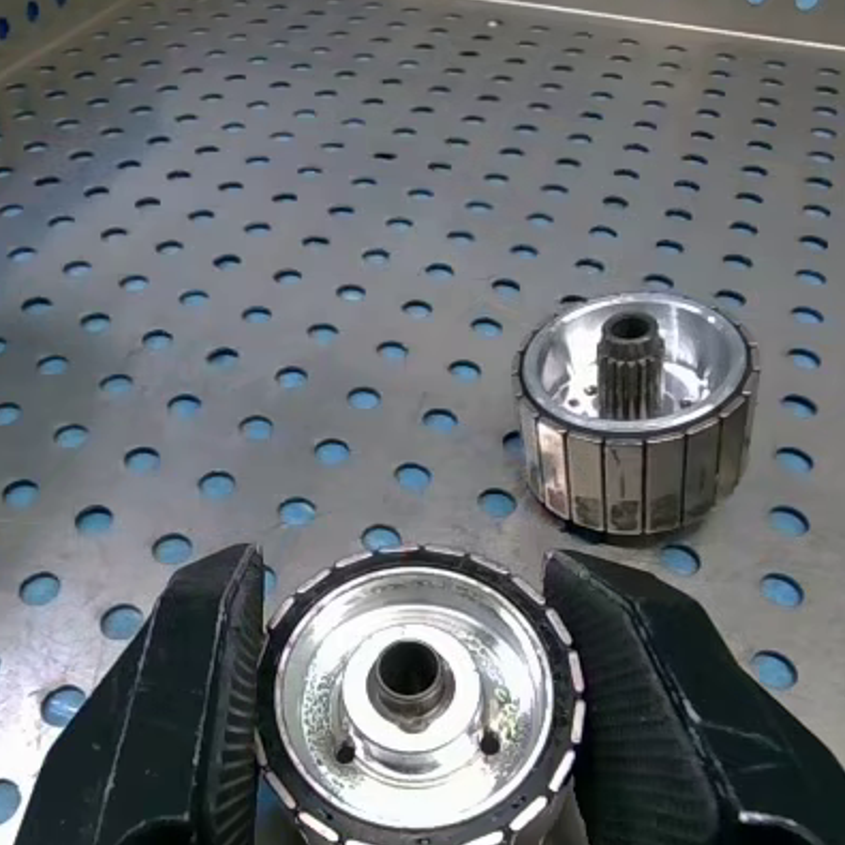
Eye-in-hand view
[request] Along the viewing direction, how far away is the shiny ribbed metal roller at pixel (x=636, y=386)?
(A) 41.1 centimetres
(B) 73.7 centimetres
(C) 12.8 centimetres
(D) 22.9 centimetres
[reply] C
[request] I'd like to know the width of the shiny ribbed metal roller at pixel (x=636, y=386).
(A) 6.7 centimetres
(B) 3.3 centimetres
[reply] B
